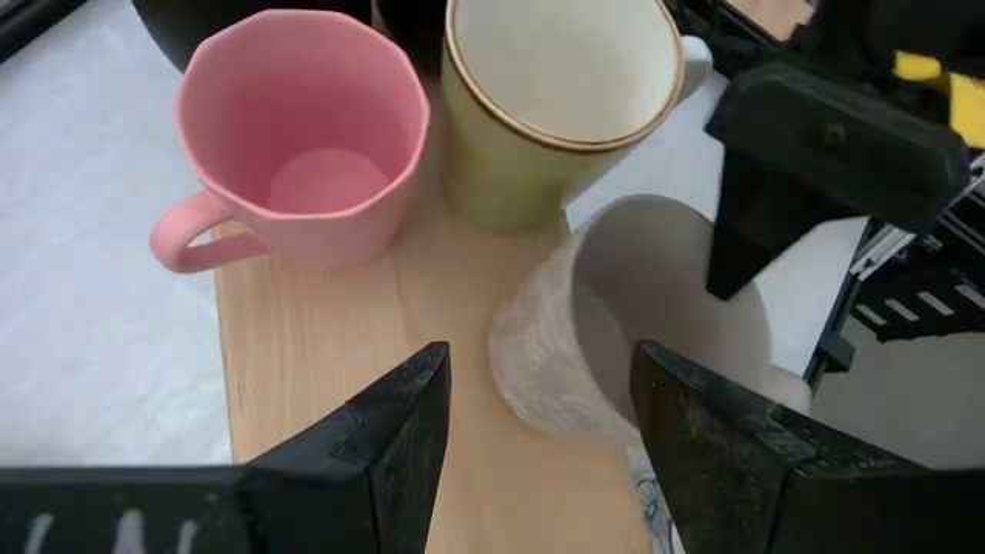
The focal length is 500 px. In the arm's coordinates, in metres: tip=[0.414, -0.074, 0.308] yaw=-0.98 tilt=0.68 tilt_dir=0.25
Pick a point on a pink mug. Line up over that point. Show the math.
Pink mug: at (308, 131)
Where the gripper would land: (411, 410)
Gap right in the picture: about -0.073 m
Gap up in the picture: about 0.128 m
Picture right, in the arm's axes = (cos(yaw), sin(yaw)) = (cos(-0.98), sin(-0.98)) = (0.557, -0.830)
Picture up, in the arm's axes = (-sin(yaw), cos(yaw)) = (0.830, 0.557)
Move = gap right * picture right + gap up * picture up = -0.073 * (0.557, -0.830) + 0.128 * (0.830, 0.557) = (0.066, 0.132) m
Target = tip + move = (0.414, -0.074) + (0.066, 0.132) = (0.480, 0.058) m
Distance to move = sqrt(0.066^2 + 0.132^2) = 0.148 m
Already lined up (within 0.02 m)? 0.148 >= 0.02, so no
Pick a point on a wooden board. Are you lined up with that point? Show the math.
Wooden board: at (339, 354)
Where the gripper would land: (411, 410)
Gap right in the picture: about -0.052 m
Gap up in the picture: about 0.024 m
Picture right, in the arm's axes = (cos(yaw), sin(yaw)) = (cos(-0.98), sin(-0.98)) = (0.557, -0.830)
Picture up, in the arm's axes = (-sin(yaw), cos(yaw)) = (0.830, 0.557)
Move = gap right * picture right + gap up * picture up = -0.052 * (0.557, -0.830) + 0.024 * (0.830, 0.557) = (-0.009, 0.057) m
Target = tip + move = (0.414, -0.074) + (-0.009, 0.057) = (0.405, -0.017) m
Distance to move = sqrt((-0.009)^2 + 0.057^2) = 0.058 m
Lined up (within 0.02 m)? 0.058 >= 0.02, so no
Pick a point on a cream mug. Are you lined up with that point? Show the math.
Cream mug: at (562, 93)
Where the gripper would land: (411, 410)
Gap right in the picture: about 0.026 m
Gap up in the picture: about 0.108 m
Picture right, in the arm's axes = (cos(yaw), sin(yaw)) = (cos(-0.98), sin(-0.98)) = (0.557, -0.830)
Picture up, in the arm's axes = (-sin(yaw), cos(yaw)) = (0.830, 0.557)
Move = gap right * picture right + gap up * picture up = 0.026 * (0.557, -0.830) + 0.108 * (0.830, 0.557) = (0.104, 0.039) m
Target = tip + move = (0.414, -0.074) + (0.104, 0.039) = (0.518, -0.035) m
Distance to move = sqrt(0.104^2 + 0.039^2) = 0.111 m
Lined up (within 0.02 m)? 0.111 >= 0.02, so no
